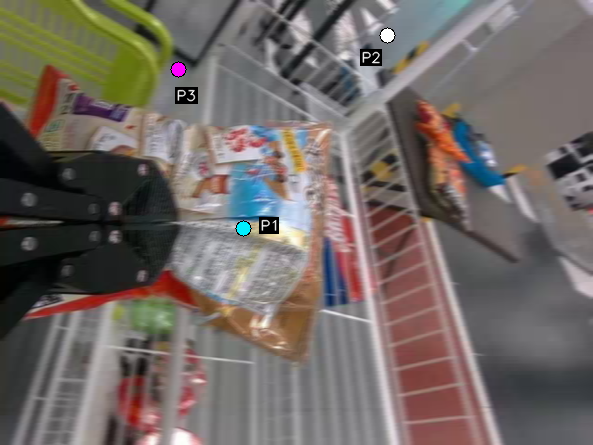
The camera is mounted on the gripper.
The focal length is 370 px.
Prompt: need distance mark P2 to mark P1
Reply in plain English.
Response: Straight-line distance, mark P2 to mark P1: 294.4 cm.

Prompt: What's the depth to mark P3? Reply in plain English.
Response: The z-distance from the camera to mark P3 is 185.0 cm.

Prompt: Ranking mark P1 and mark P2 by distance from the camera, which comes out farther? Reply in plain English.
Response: Between mark P1 and mark P2, the more distant from the lens is mark P2.

